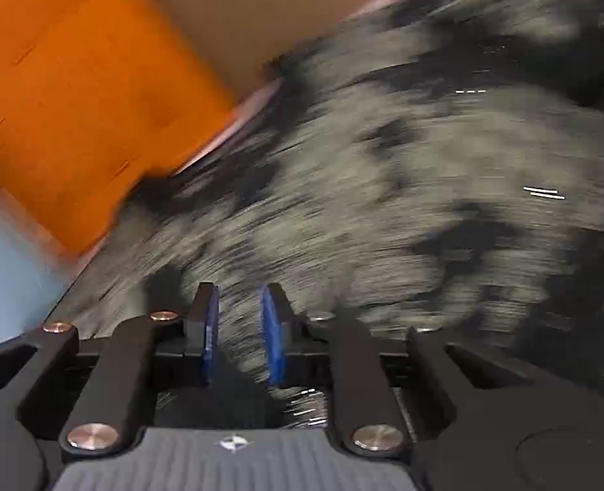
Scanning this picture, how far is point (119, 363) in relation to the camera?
3.20 inches

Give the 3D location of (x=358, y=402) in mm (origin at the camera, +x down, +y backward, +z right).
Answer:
(25, -75, 9)

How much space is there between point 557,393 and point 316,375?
4.8 cm

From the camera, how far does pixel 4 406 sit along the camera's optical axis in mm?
63

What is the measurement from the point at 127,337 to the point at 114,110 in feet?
1.11

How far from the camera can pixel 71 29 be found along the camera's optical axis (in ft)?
1.10

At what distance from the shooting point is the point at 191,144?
16.28 inches

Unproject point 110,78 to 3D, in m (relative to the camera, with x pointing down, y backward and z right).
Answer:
(-0.138, -0.366, -0.158)

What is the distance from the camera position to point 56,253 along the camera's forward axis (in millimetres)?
389

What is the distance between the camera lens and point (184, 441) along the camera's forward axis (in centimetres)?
6.4

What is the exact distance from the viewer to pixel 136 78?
1.229ft

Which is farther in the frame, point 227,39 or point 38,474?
point 227,39

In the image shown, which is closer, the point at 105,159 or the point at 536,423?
the point at 536,423

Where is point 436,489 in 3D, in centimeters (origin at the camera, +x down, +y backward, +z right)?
(3.2, -5.6, 1.8)

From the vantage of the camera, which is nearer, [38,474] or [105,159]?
[38,474]

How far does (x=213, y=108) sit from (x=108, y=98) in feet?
0.30

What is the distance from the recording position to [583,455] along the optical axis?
58 millimetres

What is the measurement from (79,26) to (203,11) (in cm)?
10.8

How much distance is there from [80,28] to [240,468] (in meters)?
0.39

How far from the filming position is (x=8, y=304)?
1.170 ft

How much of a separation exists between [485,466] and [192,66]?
0.40 m
